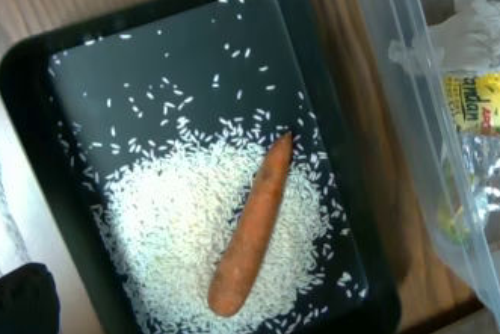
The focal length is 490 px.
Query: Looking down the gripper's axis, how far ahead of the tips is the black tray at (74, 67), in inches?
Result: roughly 8.9 inches
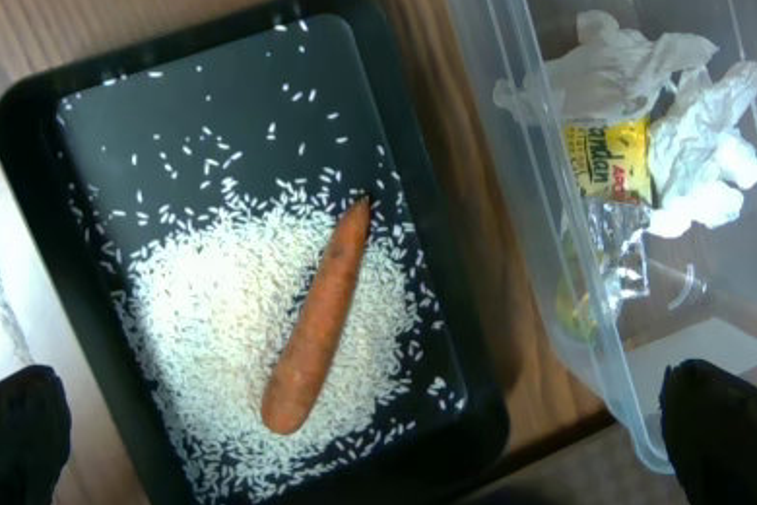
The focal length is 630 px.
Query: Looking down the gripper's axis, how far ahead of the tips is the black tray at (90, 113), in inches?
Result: roughly 9.0 inches
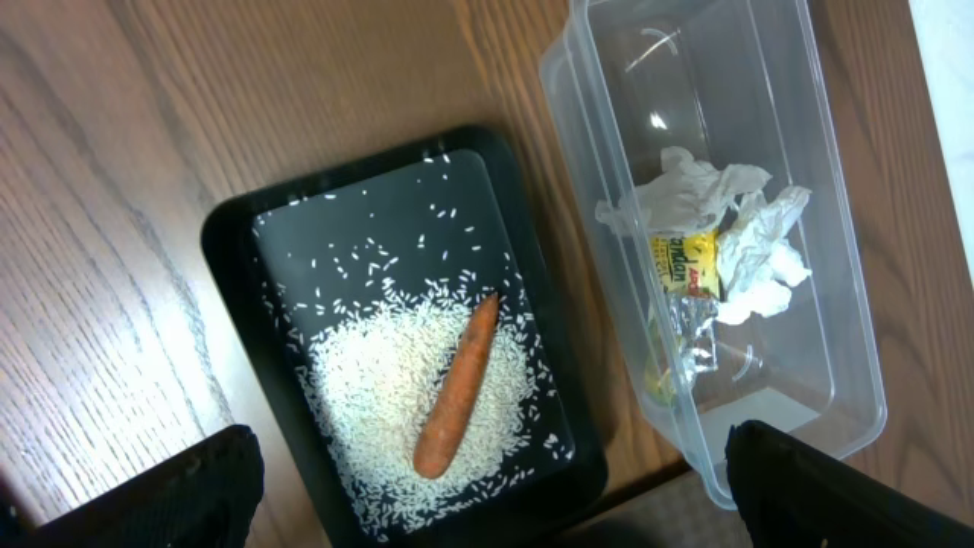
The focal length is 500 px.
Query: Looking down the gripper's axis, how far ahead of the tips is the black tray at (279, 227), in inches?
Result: roughly 8.9 inches
